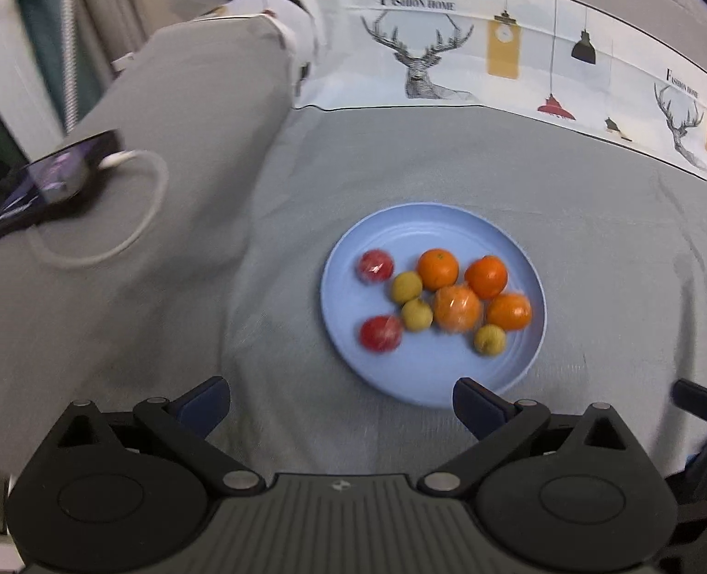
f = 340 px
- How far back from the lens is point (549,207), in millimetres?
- Close to 363 mm.
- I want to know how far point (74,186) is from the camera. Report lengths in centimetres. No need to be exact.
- 15 cm, roughly.
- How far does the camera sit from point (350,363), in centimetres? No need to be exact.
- Around 25 cm.
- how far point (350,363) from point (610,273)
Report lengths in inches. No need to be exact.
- Straight line: 12 in.
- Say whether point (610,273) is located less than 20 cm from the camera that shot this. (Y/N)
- N
